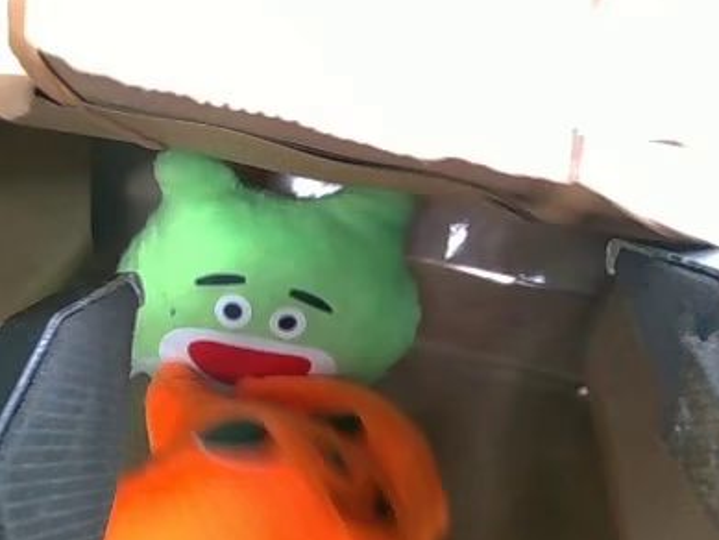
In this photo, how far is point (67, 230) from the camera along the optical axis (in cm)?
19.3

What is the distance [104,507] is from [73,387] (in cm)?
1.8

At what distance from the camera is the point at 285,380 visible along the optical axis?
0.209 meters

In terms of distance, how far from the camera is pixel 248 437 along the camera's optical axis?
0.156 m

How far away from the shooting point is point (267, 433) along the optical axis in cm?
15.9

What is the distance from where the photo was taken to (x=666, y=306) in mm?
91

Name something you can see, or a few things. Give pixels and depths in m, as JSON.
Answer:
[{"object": "orange toy", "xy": [278, 511], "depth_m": 0.143}, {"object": "green toy", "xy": [272, 289], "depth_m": 0.201}]

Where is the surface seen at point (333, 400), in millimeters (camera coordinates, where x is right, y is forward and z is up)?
(-7, 203, -35)

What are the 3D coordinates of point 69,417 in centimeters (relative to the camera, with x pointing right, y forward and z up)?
(-3.1, 7.7, -1.6)

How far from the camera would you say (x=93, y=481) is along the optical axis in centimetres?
8.4

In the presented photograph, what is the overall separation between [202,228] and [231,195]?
12 millimetres

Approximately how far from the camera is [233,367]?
0.676 feet

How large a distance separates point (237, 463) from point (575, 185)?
90mm

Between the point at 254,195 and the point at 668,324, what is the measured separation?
127 millimetres

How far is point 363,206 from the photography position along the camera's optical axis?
214mm
